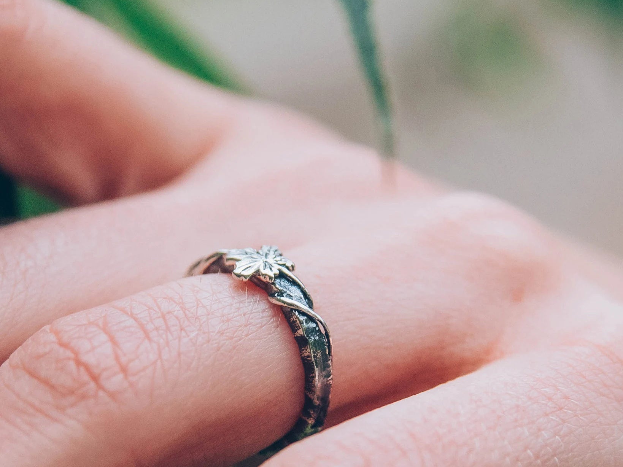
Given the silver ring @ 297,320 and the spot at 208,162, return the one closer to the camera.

silver ring @ 297,320

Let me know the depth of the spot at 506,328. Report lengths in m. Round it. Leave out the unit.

0.12

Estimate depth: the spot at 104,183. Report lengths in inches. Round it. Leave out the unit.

5

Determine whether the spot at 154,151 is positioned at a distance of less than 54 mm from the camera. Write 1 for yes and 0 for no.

0

